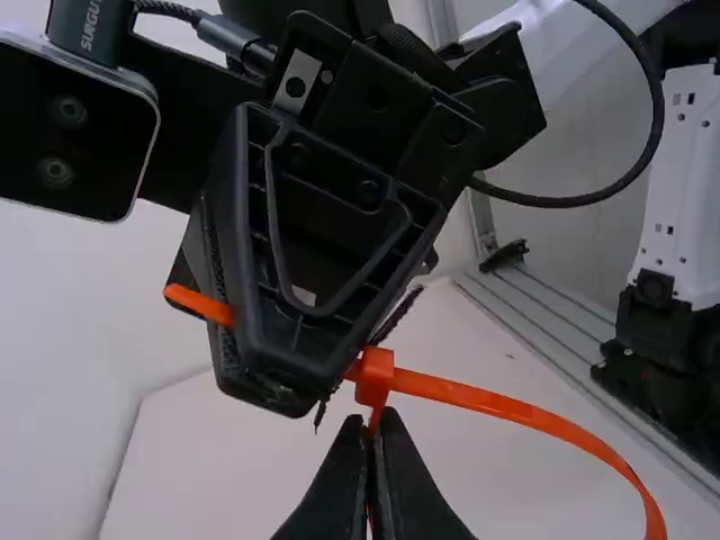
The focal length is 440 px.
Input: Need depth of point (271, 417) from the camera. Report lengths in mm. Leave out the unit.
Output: 709
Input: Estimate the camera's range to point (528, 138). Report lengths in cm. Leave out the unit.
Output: 23.1
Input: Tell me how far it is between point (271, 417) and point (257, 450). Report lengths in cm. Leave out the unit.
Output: 6.4
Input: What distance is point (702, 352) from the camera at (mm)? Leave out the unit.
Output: 381
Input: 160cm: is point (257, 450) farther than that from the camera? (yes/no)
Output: No.
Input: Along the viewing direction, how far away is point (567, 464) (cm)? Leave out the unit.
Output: 49.1
